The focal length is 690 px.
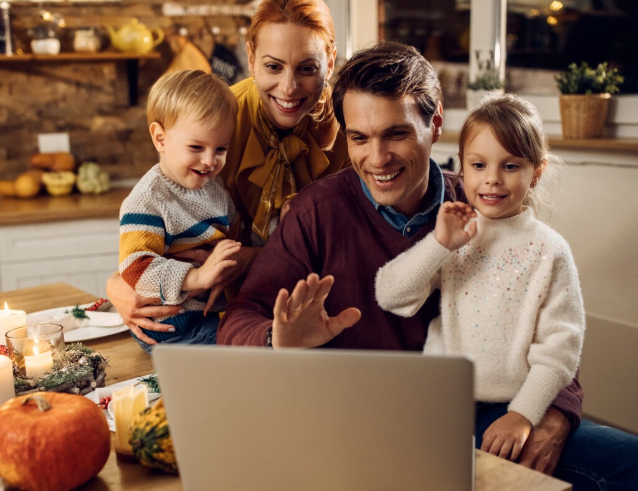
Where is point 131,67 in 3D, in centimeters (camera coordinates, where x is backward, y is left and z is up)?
(-387, 105, 100)

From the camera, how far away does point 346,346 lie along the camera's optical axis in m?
1.56

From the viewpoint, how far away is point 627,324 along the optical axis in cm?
261

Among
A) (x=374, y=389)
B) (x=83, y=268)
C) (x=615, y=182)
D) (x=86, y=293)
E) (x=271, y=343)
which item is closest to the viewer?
(x=374, y=389)

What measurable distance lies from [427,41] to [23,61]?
2.17 metres

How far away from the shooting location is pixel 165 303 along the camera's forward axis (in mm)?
1626

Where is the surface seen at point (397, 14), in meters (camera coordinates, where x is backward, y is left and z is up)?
(-3.79, -0.43, 1.27)

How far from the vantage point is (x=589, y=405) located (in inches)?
109

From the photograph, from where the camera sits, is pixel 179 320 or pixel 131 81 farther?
pixel 131 81

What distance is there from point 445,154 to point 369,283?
6.30 feet

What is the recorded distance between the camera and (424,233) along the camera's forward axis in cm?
158

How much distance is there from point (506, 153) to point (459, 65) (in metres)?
2.25

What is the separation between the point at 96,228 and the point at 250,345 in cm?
220

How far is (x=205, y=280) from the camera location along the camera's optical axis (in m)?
1.56

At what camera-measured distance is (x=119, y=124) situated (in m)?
3.98

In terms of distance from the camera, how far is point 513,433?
1286 millimetres

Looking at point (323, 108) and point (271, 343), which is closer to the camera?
point (271, 343)

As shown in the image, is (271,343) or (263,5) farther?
(263,5)

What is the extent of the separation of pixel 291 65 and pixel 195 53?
244 cm

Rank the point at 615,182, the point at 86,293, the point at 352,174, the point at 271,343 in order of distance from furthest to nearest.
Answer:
the point at 615,182 > the point at 86,293 > the point at 352,174 > the point at 271,343

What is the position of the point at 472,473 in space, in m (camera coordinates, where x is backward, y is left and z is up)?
(-0.86, -0.19, -0.29)

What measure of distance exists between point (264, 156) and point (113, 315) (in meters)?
0.58

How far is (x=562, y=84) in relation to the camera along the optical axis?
2.77 m
